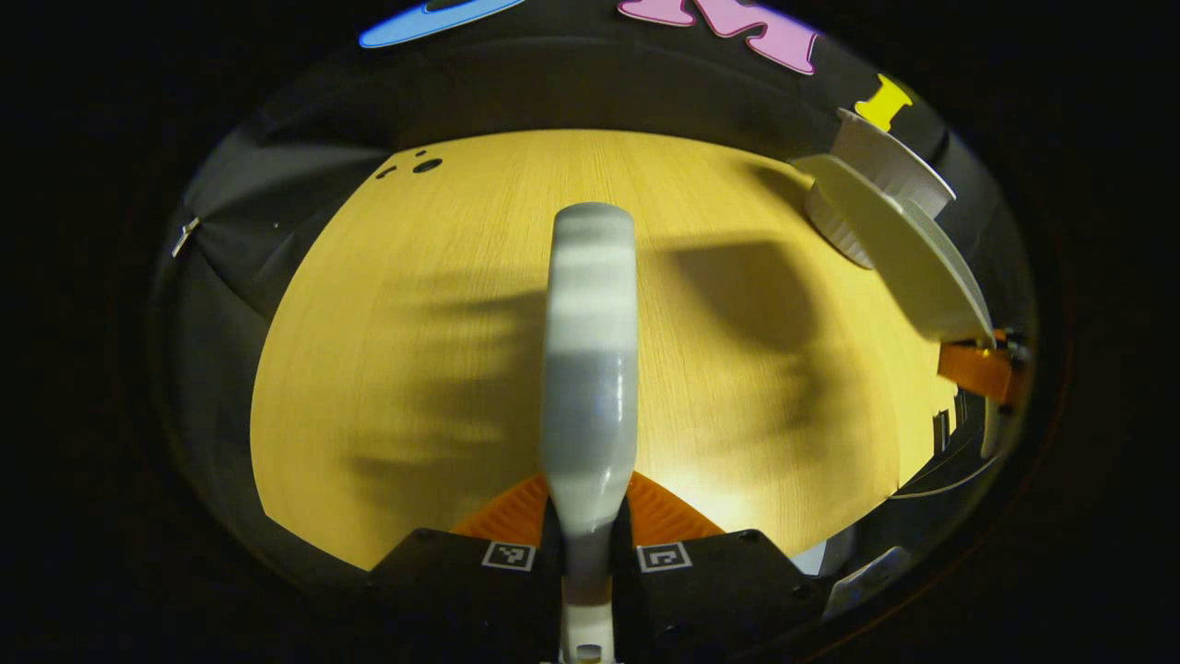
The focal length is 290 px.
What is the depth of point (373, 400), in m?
0.18
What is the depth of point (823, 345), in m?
0.22
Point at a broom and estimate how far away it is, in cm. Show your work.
Position in the image: (590, 369)
Edge pixels: (541, 432), (637, 434)
Apparent span = √((637 - 541)² + (434 - 432)²) = 96 px
True span ≈ 3.5 cm
Depth = focal length · true span / apparent span = 290 · 3.5 / 96 = 10.6 cm
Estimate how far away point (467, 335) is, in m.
0.21
